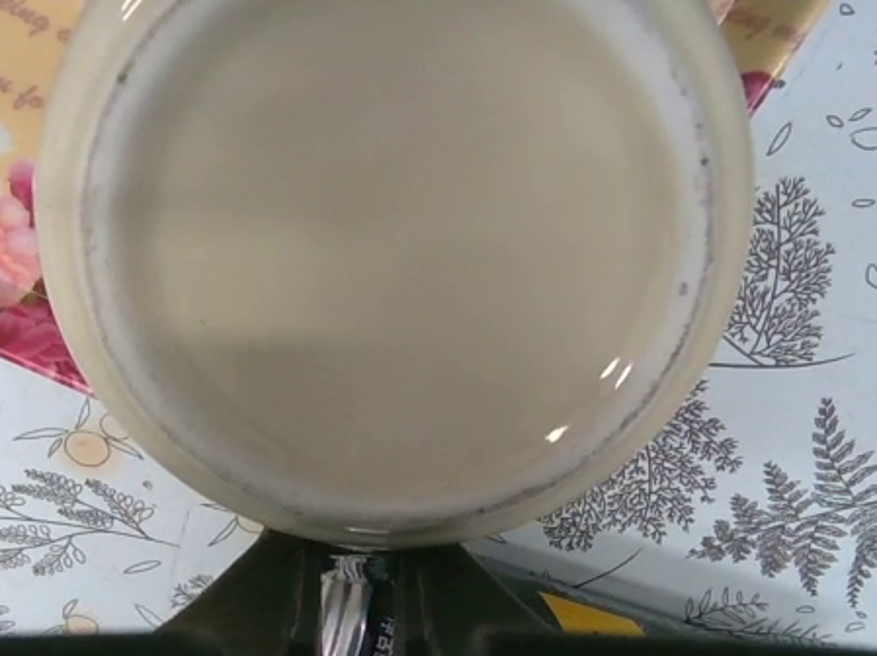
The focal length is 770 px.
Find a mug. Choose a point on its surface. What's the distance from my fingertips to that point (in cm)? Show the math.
Where the fingertips would meet: at (366, 492), depth ≈ 14.9 cm
Mug: at (397, 184), depth ≈ 8.6 cm
Ahead = object depth - fingertip depth = 8.6 - 14.9 = -6.3 cm
Right of the fingertips ≈ 0.4 cm
Down from the fingertips ≈ -4.2 cm
Distance = sqrt(ahead^2 + right^2 + down^2) = sqrt((-6.3)^2 + 0.4^2 + (-4.2)^2) = 7.6 cm
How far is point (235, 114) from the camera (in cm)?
8.3
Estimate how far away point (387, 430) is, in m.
0.095
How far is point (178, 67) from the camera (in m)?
0.081
